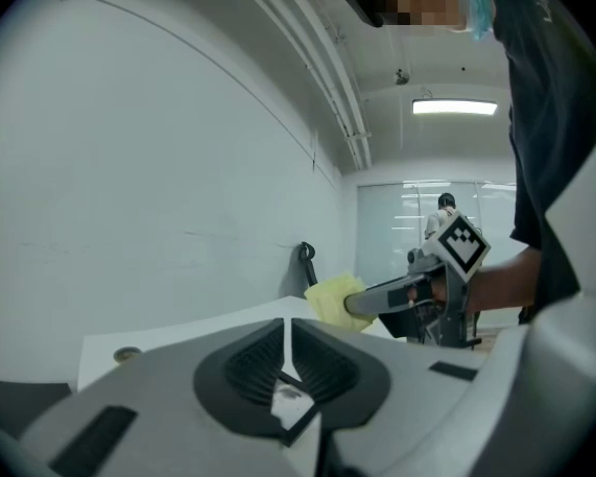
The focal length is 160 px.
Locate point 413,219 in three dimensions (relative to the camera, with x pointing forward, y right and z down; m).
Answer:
(2.287, 1.918, -0.316)

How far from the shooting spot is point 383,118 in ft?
7.720

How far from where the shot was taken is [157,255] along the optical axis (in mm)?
496

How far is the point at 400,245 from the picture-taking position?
233.9 centimetres

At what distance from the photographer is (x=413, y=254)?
19.7cm

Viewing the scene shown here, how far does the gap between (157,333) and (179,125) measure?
84.3 centimetres

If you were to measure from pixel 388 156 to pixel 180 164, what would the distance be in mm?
3224

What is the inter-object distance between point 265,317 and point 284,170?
1.146 m

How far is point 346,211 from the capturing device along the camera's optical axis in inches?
109.65

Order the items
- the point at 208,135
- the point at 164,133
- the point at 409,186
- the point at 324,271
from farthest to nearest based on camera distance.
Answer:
the point at 409,186, the point at 324,271, the point at 208,135, the point at 164,133

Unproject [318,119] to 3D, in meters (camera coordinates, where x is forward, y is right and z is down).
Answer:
(2.022, 0.329, -1.775)

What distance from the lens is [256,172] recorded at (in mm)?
994

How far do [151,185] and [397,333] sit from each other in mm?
856

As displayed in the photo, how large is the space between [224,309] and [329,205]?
186.8cm

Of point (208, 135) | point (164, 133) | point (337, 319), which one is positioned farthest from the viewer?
point (208, 135)

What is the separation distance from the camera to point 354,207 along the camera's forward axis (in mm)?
2735

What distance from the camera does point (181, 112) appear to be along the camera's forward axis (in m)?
0.519

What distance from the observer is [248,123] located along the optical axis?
911 millimetres

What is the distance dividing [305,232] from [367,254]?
151.6cm

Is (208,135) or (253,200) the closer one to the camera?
(208,135)

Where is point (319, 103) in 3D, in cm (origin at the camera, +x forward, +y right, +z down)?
(209.3, 38.0, -218.1)

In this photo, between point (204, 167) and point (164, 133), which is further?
point (204, 167)

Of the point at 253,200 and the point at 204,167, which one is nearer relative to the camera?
the point at 204,167
